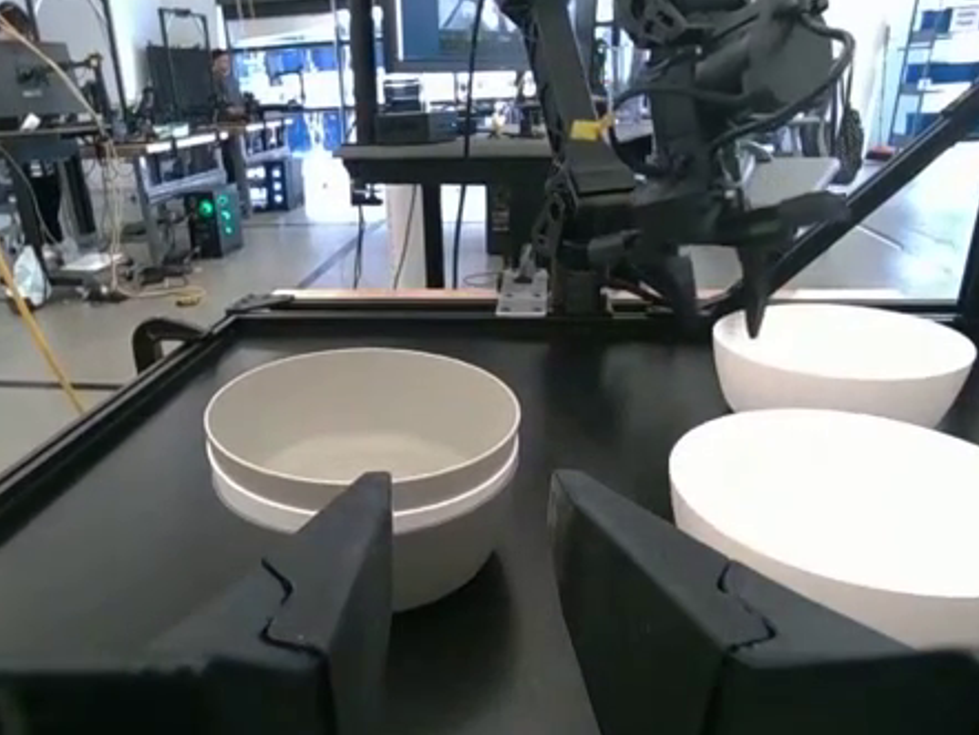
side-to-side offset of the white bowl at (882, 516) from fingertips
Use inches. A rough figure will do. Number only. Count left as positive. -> -9
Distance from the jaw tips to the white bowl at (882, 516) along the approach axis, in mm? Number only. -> 227
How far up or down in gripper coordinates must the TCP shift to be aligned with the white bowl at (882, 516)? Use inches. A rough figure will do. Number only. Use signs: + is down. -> 5
